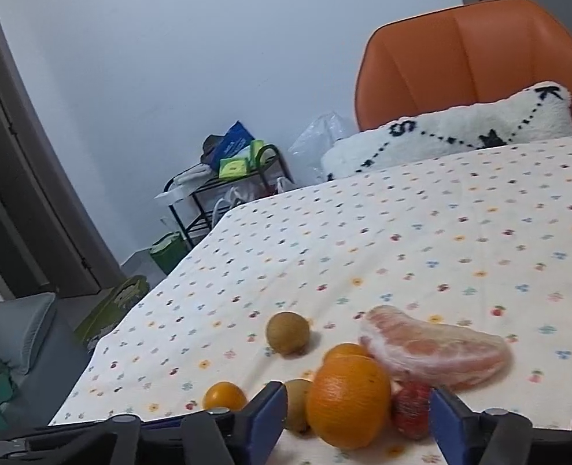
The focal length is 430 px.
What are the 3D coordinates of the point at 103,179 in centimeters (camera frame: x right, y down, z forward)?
(-121.3, -37.5, 267.5)

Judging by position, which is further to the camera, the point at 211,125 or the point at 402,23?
the point at 211,125

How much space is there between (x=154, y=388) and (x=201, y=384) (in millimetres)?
46

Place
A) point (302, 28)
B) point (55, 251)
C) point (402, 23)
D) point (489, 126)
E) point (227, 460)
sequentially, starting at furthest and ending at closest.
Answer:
point (55, 251), point (302, 28), point (402, 23), point (489, 126), point (227, 460)

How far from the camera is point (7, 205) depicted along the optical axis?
108.01 inches

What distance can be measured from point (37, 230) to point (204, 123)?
155.3 centimetres

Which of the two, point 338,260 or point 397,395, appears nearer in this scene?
point 397,395

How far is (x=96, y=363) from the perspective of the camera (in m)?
0.366

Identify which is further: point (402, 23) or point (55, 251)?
point (55, 251)

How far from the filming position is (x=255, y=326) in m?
0.307

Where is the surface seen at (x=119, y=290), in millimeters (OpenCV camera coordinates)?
(-1108, 347, 2686)

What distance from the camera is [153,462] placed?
83 mm

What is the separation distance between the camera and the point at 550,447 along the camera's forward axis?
0.070 metres

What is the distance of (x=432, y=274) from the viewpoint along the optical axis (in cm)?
27.7

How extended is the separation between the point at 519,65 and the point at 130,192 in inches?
94.61

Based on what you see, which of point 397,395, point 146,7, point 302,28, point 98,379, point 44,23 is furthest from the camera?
point 44,23

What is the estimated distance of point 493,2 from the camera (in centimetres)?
74.4

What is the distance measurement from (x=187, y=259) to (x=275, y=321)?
0.815 ft

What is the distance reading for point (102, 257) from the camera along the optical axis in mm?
2718

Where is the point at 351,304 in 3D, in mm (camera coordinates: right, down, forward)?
(44, 48, 285)

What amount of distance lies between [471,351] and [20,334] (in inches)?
63.14

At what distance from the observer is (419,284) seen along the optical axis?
0.895 feet

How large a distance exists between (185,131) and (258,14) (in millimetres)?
754
